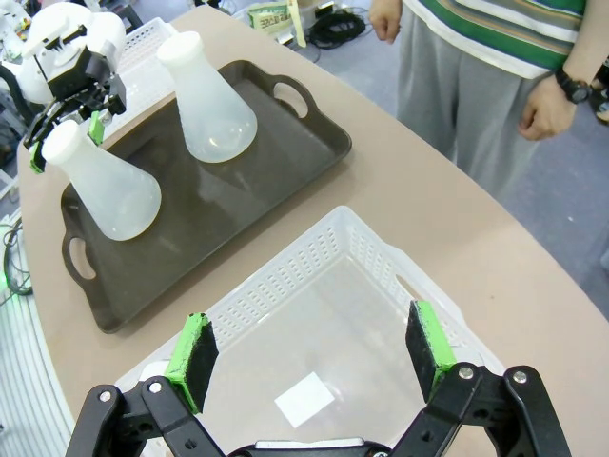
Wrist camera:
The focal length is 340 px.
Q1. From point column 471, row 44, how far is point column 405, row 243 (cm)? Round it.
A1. 37 centimetres

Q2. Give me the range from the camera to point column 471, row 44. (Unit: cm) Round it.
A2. 45 centimetres

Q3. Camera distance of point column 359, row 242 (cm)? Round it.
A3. 33 centimetres

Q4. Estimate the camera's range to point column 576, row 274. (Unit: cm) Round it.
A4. 111 centimetres

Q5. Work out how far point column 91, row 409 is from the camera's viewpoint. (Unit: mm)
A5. 75 millimetres

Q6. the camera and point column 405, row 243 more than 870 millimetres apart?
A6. Nope

